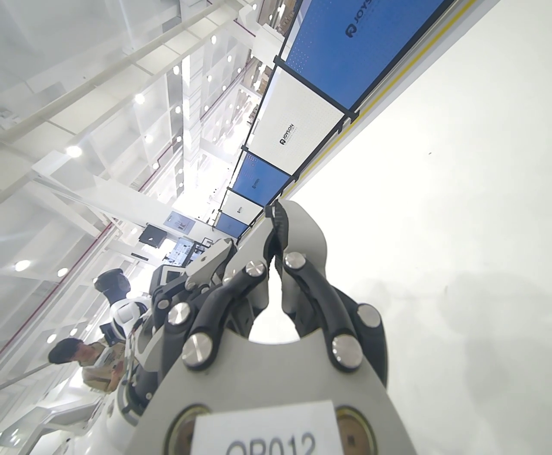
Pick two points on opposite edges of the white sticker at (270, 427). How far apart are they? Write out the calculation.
True span ≈ 3.5 cm
Opposite edges: (194, 427), (337, 427)
Apparent span = 337 - 194 = 143 px
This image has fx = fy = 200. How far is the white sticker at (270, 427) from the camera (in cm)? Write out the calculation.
Distance from the camera = focal length * true span / apparent span = 200 * 3.5 / 143 = 4.9 cm
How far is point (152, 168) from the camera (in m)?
5.634
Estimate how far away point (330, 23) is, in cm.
171.2
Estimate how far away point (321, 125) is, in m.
2.467
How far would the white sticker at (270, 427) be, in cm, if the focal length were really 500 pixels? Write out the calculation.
Distance from the camera = focal length * true span / apparent span = 500 * 3.5 / 143 = 12.2 cm
